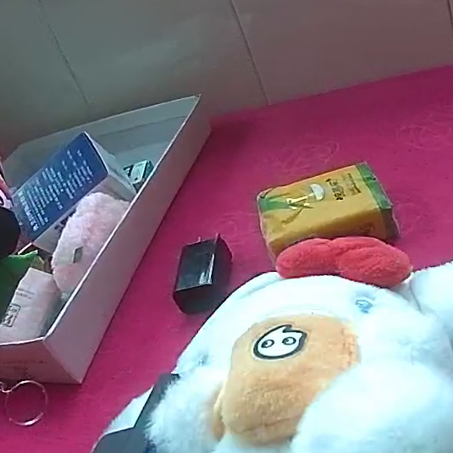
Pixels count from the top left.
Input: Pretend the robot grabs the small black plug and brings it to the white plush. Does the gripper carry it left or right in the frame?
Output: right
Input: would the yellow-green tea packet travel farther from the camera or closer to it on its way to the white plush?
Output: closer
Input: Suppose the white plush doesn't move. Would the small black plug have to travel farther from the camera or closer to the camera to reach it?
Output: closer
Input: in this photo, which way does the small black plug have to slide to end up at the yellow-green tea packet: right or left?
Output: right
Input: Is the small black plug too wide to go between the gripper's fingers at their full opening of 0.02 meters? (yes/no)
Output: yes
Input: Tell me whether the small black plug needs to go down or up in the image to reach the white plush.
Output: down
Input: To place the yellow-green tea packet at the small black plug, would a person move it down or up in the picture?
Output: down
